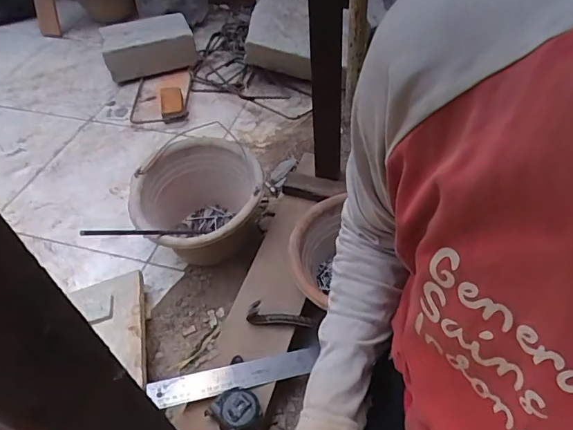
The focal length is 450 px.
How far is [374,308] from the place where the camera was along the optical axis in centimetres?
44.8

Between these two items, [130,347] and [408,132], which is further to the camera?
[130,347]

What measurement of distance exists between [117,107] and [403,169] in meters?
1.209

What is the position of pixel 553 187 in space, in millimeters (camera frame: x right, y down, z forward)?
(123, -13, 205)

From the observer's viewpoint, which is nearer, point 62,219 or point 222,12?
point 62,219

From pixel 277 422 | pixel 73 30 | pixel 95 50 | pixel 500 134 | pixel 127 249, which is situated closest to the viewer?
pixel 500 134

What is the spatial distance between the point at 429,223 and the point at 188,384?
0.523 metres

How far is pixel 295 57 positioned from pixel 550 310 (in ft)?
3.823

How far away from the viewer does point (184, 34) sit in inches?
54.15

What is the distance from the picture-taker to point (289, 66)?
1284 millimetres

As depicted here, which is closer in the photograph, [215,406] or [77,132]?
[215,406]

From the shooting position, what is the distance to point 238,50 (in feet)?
4.660

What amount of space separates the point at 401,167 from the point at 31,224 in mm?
981

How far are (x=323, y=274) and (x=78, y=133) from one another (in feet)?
2.782

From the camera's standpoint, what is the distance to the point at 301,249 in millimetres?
762

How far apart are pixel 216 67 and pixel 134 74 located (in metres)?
0.242

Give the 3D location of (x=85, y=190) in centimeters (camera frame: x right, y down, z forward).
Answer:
(-47.6, -5.8, 109.6)

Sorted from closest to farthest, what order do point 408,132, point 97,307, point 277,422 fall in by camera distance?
point 408,132 < point 277,422 < point 97,307

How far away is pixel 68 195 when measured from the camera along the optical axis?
3.542ft

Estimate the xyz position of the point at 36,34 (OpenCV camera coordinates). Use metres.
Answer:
(-0.878, -0.633, 1.624)

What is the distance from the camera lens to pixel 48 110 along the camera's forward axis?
4.302 ft

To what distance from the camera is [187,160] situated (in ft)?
2.968

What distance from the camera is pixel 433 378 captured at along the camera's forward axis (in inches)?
13.42
